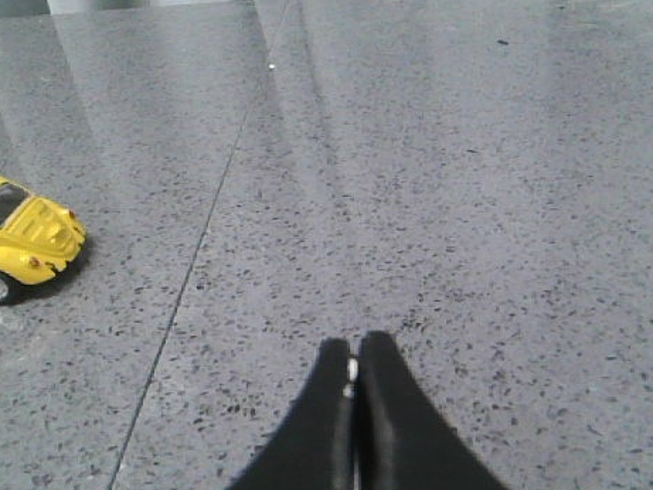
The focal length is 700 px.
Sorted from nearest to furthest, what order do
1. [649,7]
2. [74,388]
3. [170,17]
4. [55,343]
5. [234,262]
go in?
[74,388] < [55,343] < [234,262] < [649,7] < [170,17]

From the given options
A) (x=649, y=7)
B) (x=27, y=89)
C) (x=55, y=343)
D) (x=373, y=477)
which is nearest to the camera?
(x=373, y=477)

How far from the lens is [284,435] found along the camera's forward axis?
0.085 m

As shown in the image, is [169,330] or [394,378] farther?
[169,330]

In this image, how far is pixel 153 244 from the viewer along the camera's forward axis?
29.9 cm

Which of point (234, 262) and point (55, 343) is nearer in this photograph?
point (55, 343)

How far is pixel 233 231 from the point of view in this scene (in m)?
0.300

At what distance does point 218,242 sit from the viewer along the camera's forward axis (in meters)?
0.293

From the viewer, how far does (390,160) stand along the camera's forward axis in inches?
13.46

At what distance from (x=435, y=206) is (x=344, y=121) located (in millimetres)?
111

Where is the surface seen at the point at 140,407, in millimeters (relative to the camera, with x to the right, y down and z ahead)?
(-56, 49, 219)

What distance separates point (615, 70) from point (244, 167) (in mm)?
239

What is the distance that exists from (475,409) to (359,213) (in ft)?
0.394

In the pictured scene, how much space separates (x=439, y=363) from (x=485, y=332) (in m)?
0.021

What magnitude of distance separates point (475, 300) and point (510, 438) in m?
0.061

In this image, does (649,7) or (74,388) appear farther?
(649,7)

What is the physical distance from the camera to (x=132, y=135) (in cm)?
40.2

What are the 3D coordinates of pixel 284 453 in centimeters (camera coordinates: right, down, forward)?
(-0.5, 2.3, 8.1)

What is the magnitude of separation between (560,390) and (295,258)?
0.376 feet

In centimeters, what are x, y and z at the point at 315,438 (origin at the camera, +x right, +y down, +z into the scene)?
(-0.1, 2.2, 8.3)

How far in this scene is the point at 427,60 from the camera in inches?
18.31

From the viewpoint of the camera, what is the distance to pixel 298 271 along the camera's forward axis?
0.270 metres

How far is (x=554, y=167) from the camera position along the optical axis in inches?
12.60
